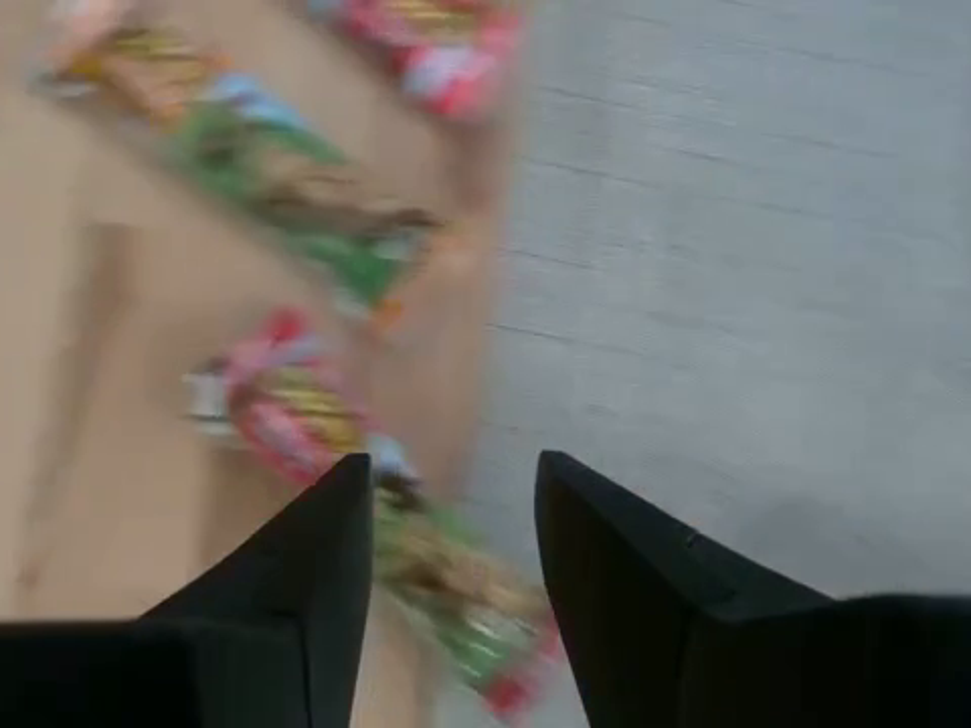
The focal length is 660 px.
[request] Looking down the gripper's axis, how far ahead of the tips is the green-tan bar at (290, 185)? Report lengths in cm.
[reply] Roughly 10.0 cm
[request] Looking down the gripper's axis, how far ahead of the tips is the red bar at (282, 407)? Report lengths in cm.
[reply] Roughly 8.8 cm
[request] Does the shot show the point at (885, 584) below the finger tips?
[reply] Yes
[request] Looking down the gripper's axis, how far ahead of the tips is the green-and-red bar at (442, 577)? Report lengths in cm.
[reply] Roughly 6.0 cm
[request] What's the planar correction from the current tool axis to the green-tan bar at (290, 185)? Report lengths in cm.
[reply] 4.0 cm to the left / 3.7 cm up
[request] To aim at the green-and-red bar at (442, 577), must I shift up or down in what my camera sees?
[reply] Down
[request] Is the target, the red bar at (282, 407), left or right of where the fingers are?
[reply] Left
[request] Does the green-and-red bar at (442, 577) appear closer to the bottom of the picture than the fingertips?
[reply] Yes
